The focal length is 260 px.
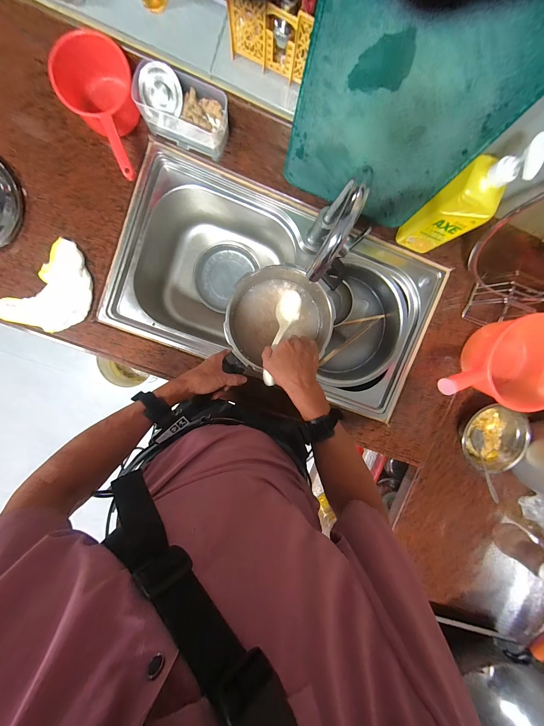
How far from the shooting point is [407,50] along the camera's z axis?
1.053ft

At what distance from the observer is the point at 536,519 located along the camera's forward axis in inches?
26.41

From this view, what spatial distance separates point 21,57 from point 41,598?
0.926m

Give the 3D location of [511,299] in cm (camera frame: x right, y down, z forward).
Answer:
(57.2, -15.1, 61.1)

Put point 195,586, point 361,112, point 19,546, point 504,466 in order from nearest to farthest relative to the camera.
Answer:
point 195,586 < point 19,546 < point 361,112 < point 504,466

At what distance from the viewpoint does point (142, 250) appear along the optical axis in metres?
0.617

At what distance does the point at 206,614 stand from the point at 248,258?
0.779m

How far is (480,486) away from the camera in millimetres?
693

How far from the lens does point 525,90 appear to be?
317 mm

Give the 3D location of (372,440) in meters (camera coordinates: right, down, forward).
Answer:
(0.261, 0.200, 0.665)

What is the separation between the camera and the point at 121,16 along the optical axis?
46.0cm

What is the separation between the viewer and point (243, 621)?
180 mm

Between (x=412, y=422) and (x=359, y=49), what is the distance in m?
0.703

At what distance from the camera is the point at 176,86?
1.575 feet

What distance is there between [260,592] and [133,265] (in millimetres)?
659

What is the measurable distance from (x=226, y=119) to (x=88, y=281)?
444 millimetres

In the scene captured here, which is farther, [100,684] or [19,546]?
[19,546]

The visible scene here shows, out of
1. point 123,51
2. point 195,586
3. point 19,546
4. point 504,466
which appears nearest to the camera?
point 195,586

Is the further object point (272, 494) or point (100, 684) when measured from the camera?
point (272, 494)

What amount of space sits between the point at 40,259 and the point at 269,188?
0.540m

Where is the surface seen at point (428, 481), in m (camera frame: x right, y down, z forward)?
(0.419, 0.318, 0.686)

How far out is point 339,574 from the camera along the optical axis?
0.247 m

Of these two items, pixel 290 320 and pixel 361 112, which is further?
pixel 290 320
